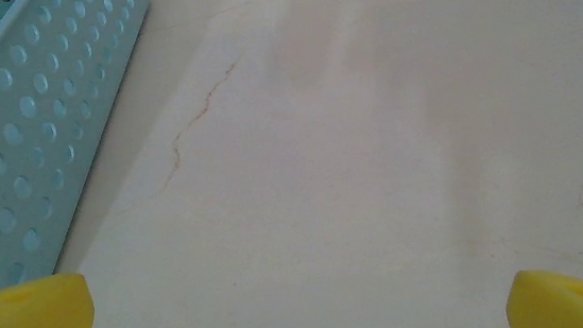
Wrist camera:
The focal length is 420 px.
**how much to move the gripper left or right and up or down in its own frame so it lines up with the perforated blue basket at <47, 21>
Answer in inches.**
left: 4.4; up: 1.5

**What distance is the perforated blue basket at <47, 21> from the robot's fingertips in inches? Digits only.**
6.7

